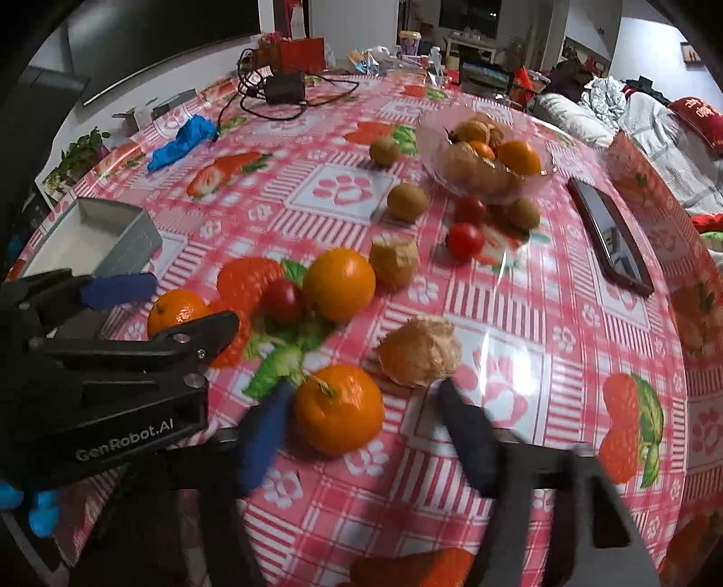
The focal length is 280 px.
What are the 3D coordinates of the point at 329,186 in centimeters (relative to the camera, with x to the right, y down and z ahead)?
(-2.7, -9.7, 20.4)

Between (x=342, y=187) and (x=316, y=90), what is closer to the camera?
(x=342, y=187)

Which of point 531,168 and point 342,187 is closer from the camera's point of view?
point 531,168

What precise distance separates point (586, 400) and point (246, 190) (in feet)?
0.940

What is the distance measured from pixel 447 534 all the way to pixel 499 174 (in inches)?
8.41

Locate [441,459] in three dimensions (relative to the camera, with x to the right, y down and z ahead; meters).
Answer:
(0.034, 0.066, 0.106)

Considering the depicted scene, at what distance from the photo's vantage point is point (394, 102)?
0.340 meters

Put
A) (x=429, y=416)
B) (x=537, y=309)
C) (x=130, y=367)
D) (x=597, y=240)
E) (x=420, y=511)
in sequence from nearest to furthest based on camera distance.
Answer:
(x=130, y=367) → (x=420, y=511) → (x=429, y=416) → (x=537, y=309) → (x=597, y=240)

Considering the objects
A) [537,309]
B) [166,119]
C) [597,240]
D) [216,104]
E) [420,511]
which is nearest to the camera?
[420,511]

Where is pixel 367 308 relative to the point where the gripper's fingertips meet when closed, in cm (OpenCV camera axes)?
(0.1, -3.7, 1.7)

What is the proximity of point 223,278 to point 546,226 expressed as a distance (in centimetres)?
24.9

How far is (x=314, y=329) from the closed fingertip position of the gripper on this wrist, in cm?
3.8

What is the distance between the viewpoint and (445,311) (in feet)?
0.480

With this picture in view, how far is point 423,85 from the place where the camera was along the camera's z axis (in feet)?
1.326

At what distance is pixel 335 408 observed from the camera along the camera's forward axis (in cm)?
9.0

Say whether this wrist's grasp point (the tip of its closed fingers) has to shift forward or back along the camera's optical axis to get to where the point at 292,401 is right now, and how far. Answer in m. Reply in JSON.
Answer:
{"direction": "back", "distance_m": 0.026}

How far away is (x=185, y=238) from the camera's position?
0.175 meters

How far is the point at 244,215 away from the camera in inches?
7.29

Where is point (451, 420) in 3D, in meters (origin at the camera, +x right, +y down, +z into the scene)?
(0.031, 0.040, 0.091)

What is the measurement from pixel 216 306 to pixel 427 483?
142mm

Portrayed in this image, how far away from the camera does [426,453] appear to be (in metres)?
0.107

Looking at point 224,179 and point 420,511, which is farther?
point 224,179

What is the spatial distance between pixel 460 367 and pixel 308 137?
27.0 centimetres

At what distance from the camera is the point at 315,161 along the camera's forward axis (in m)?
0.226

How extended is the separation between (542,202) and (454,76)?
4.607 feet

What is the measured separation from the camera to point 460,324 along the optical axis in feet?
0.465

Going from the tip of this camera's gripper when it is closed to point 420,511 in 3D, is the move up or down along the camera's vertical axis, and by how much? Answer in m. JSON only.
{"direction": "down", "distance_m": 0.049}
